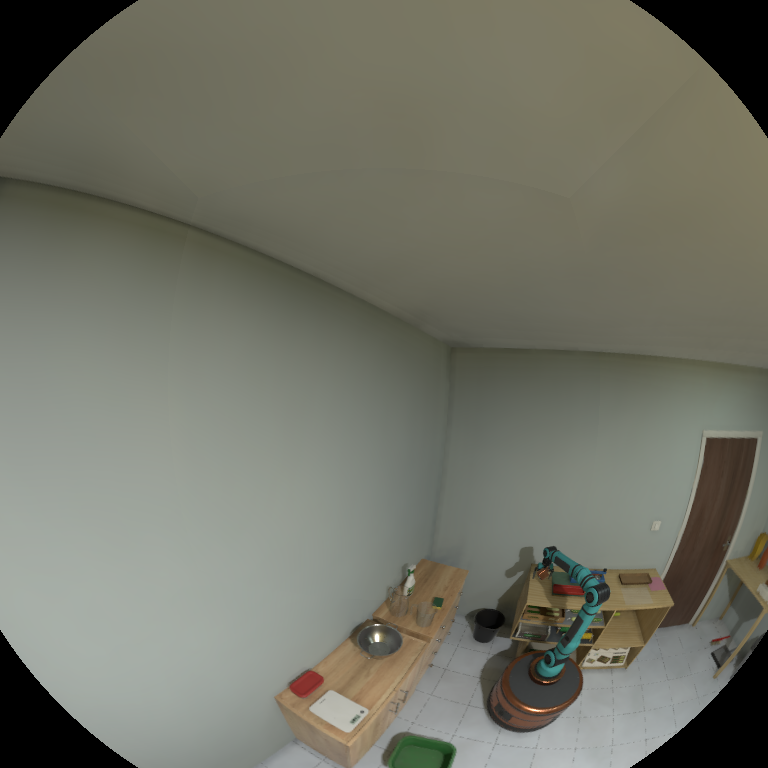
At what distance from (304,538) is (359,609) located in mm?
806

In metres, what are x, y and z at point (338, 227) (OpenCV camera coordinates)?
(-0.103, -0.355, 0.549)

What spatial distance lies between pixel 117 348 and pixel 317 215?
505 millimetres

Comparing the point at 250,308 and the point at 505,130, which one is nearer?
the point at 505,130

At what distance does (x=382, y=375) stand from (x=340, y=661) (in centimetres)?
154.6

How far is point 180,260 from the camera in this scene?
46.3 centimetres

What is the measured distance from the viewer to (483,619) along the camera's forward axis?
177.6 centimetres

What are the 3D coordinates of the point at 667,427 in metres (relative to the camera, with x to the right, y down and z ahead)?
(2.163, 0.332, 1.274)

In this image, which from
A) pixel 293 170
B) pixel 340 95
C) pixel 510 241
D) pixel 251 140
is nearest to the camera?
pixel 340 95

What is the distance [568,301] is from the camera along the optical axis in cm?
82.5

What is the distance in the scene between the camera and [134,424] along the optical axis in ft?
1.322

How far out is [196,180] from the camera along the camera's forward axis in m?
0.319

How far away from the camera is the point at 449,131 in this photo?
0.255 metres

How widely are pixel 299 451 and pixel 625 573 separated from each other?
2665 mm

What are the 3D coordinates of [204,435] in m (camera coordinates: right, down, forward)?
(-0.434, 0.124, 0.559)

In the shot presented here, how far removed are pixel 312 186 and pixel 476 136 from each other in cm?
29.4

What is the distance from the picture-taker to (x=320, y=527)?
0.932 meters

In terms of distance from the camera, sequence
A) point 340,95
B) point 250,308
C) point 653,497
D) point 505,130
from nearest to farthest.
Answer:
point 340,95, point 505,130, point 250,308, point 653,497

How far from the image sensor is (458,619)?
6.323 ft

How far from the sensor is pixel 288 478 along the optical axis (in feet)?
2.631

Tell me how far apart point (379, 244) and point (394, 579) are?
1.931 meters

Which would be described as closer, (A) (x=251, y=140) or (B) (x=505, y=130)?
(B) (x=505, y=130)

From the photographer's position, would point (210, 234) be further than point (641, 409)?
No
